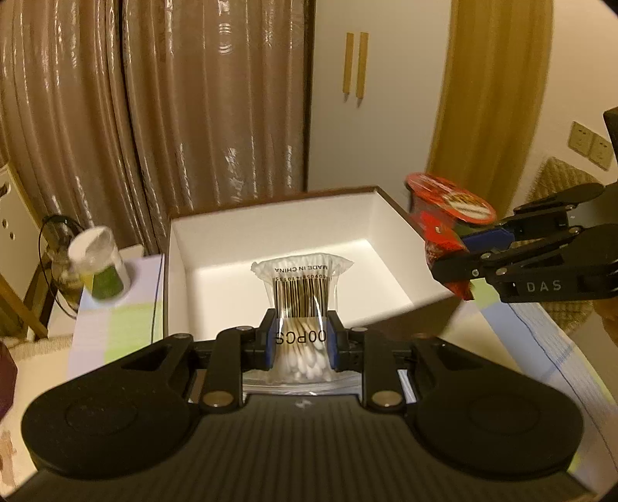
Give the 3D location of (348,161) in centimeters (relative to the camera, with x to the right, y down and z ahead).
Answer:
(16.2, -31.1, 101.1)

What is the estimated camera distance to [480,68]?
1.592 feet

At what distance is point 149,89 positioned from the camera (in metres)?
0.968

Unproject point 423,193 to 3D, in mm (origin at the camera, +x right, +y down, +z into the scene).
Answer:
(230, -103, 517)

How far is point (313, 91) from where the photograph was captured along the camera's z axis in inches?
44.90

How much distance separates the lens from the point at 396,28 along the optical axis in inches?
22.12

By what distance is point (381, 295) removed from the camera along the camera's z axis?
43.9 centimetres

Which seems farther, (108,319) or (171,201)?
(171,201)

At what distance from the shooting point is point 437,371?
0.218 ft

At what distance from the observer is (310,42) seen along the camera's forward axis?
1.023 metres

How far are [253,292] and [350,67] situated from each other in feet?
2.599

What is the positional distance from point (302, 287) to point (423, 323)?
22.1 centimetres

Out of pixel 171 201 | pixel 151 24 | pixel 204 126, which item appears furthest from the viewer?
pixel 171 201

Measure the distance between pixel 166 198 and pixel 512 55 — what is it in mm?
1486

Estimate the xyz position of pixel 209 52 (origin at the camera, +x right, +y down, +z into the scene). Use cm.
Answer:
(-40.0, -82.4, 97.2)

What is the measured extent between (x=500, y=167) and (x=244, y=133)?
105.7 cm

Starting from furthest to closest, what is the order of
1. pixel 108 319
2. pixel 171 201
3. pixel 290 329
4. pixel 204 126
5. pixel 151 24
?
1. pixel 171 201
2. pixel 204 126
3. pixel 151 24
4. pixel 108 319
5. pixel 290 329

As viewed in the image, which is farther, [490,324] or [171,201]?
[171,201]

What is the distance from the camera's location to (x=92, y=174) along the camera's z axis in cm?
103.2

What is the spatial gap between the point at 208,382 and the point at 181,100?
1.282 m

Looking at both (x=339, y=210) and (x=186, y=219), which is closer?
(x=186, y=219)

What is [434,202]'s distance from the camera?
0.497 m

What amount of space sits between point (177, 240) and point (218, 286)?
0.316 feet
